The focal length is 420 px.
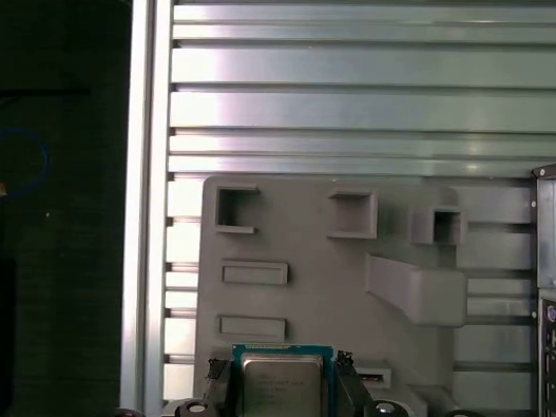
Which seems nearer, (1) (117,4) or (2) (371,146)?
(2) (371,146)

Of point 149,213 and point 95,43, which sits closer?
point 149,213

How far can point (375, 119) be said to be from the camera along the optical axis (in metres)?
0.370

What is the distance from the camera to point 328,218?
359 mm

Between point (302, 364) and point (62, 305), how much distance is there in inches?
48.76

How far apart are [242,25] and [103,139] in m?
0.967

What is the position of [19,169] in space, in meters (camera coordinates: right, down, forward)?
(-0.772, -0.117, 1.203)

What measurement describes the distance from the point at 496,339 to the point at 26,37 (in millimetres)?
1424

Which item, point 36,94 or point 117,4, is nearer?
point 36,94

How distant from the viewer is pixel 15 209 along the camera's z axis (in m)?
1.197

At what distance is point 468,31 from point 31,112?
1242 millimetres

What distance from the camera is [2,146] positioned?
3.951ft

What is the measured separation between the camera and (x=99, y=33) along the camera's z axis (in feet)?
4.008

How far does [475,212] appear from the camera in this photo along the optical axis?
1.207ft

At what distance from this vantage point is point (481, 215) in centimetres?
36.8

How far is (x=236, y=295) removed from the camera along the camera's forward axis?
35.3cm

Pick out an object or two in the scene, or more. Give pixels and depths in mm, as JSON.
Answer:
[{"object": "cpu", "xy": [282, 398], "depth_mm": 145}, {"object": "grey plastic tray", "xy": [311, 240], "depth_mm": 357}]

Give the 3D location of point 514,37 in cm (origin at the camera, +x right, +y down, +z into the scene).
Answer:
(20.8, -15.1, 37.5)
